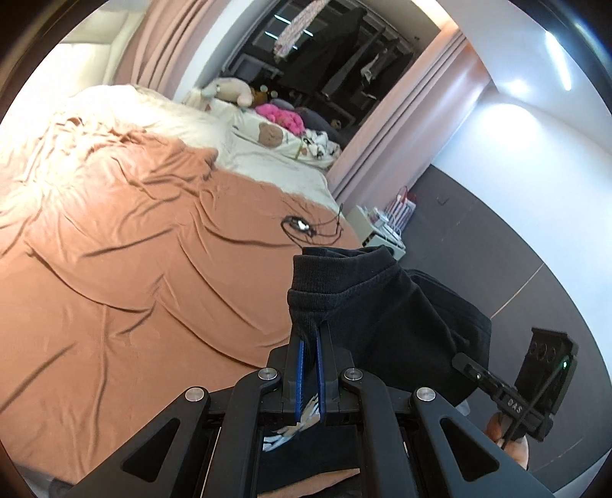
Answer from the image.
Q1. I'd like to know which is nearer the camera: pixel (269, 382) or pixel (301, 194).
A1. pixel (269, 382)

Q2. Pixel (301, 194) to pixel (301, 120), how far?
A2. approximately 0.82 m

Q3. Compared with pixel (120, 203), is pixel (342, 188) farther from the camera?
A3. yes

